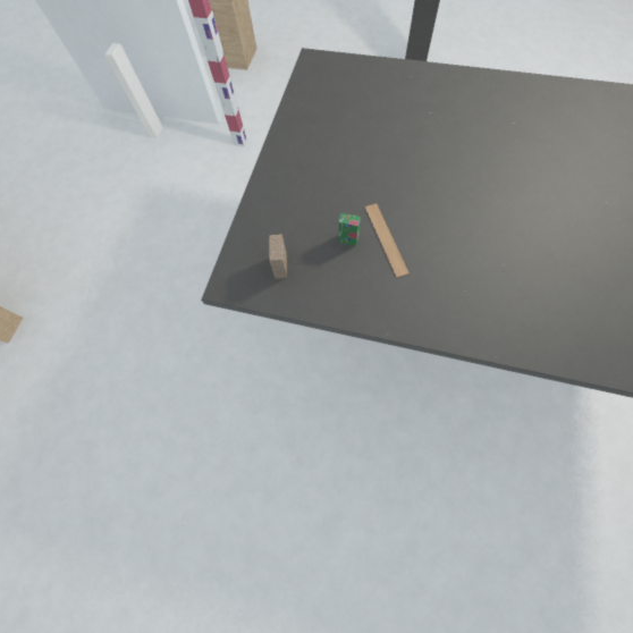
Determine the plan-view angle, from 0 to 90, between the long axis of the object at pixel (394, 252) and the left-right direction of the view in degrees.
73°

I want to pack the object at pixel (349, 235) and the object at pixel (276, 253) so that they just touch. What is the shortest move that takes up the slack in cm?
13.6 centimeters

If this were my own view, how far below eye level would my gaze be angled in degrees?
67°

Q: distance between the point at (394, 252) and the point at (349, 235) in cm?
12.0 centimeters

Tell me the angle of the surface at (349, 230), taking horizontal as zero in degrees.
89°

